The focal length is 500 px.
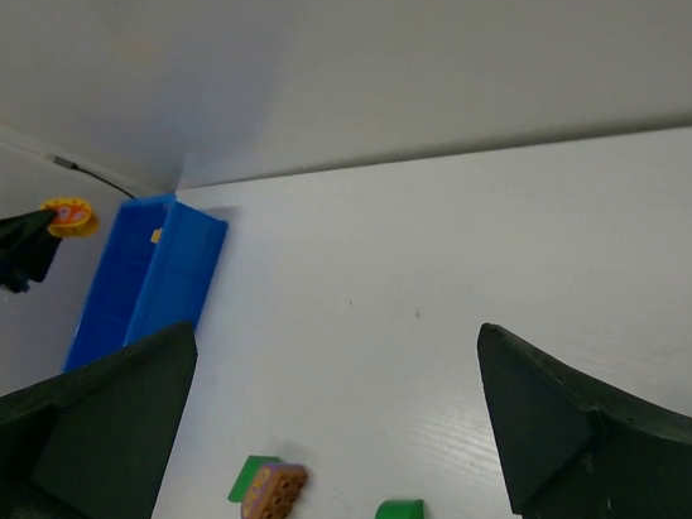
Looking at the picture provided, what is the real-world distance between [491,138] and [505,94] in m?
0.07

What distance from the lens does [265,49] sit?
0.37m

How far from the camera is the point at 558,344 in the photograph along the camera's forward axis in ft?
1.06

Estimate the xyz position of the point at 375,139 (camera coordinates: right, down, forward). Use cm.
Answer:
(2.8, -11.3, 46.8)

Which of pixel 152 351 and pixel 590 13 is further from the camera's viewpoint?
pixel 590 13

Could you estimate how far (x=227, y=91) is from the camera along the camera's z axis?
45.3 cm

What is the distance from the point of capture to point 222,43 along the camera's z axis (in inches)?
14.76

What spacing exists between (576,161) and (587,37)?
107mm

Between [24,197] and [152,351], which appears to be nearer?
[152,351]

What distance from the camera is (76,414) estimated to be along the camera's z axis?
0.285 feet

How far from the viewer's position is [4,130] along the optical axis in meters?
0.75

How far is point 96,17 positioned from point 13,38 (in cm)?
13.7

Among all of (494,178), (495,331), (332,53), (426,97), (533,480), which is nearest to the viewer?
(533,480)

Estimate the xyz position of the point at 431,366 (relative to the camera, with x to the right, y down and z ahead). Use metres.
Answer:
(0.067, 0.084, 0.385)

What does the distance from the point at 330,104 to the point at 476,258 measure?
0.18m

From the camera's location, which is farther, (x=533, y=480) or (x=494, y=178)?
(x=494, y=178)

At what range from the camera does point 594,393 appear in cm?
8.8

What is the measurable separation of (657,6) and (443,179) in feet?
0.72

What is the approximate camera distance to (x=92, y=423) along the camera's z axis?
92mm

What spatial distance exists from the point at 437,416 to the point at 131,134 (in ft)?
1.71

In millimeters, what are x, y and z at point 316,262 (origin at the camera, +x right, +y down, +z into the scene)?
(-31, 3, 529)

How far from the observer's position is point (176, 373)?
0.13 meters

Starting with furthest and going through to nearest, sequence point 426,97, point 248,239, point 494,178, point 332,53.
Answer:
point 248,239, point 494,178, point 426,97, point 332,53
